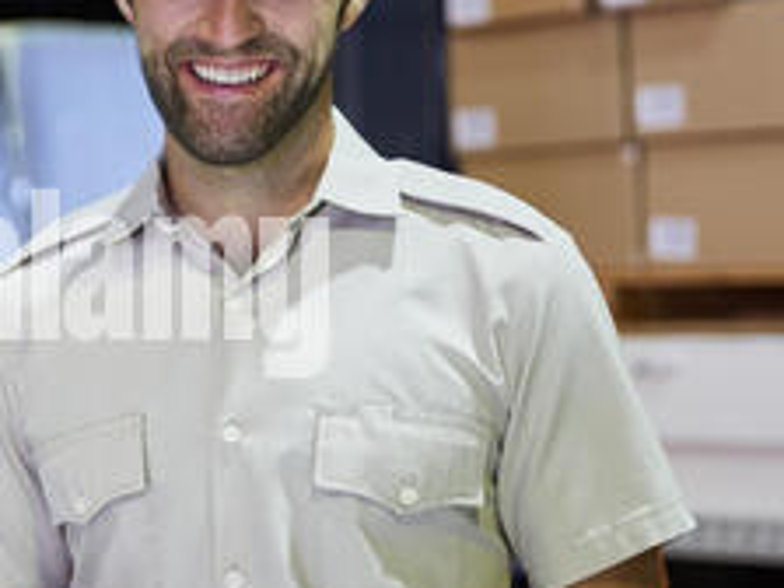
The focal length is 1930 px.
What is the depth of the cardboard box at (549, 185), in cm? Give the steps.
Edges: (463, 168), (640, 169)
True size ≈ 33.8 cm
Size in the image = √((640 − 463)² + (169 − 168)²) = 177 px
Depth = focal length × true size / size in the image = 1930 × 33.8 / 177 = 368.6 cm
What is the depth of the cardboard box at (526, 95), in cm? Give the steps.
Edges: (447, 88), (627, 89)
True size ≈ 35.1 cm
Size in the image = √((627 − 447)² + (89 − 88)²) = 180 px
Depth = focal length × true size / size in the image = 1930 × 35.1 / 180 = 376.4 cm
